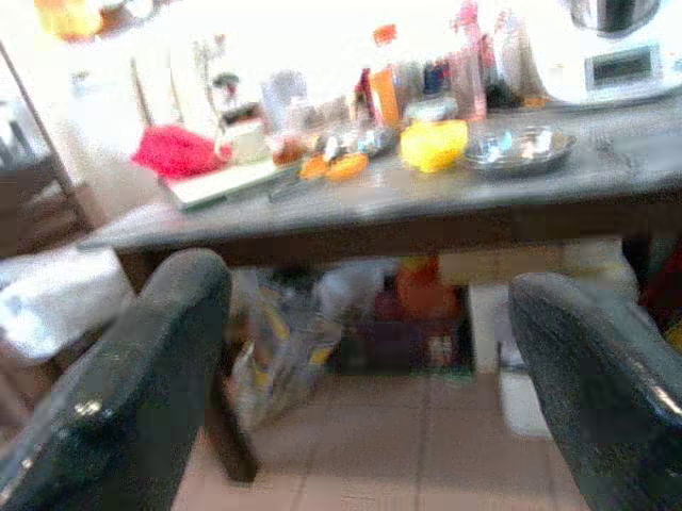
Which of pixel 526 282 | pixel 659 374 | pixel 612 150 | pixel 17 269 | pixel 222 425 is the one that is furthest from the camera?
pixel 17 269

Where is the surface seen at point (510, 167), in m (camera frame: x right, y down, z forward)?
(0.214, -0.112, 0.554)

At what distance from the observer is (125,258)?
2.567 ft

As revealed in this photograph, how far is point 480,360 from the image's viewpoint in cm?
120.8

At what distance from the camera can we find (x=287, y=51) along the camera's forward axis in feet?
3.905

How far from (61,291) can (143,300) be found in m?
1.134

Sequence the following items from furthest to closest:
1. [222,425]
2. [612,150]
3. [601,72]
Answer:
[222,425] → [601,72] → [612,150]

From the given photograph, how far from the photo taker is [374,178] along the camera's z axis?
70.6 centimetres

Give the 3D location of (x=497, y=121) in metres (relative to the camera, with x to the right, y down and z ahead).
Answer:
(0.320, -0.278, 0.902)

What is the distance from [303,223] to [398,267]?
26.43 inches

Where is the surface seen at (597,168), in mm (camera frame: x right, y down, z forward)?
(316, -107, 537)

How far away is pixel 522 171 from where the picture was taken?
0.556 metres

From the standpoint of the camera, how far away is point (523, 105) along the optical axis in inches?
38.85

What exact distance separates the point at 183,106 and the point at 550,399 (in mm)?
1373

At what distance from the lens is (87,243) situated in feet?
2.544

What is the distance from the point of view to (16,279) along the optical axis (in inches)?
41.00

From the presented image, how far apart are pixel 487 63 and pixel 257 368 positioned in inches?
40.02

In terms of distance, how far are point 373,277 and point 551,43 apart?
2.515 feet

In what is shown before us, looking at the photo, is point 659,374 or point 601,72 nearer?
point 659,374

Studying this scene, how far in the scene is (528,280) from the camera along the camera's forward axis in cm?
9.5

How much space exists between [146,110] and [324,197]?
0.921 meters

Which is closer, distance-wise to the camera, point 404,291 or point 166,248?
point 166,248
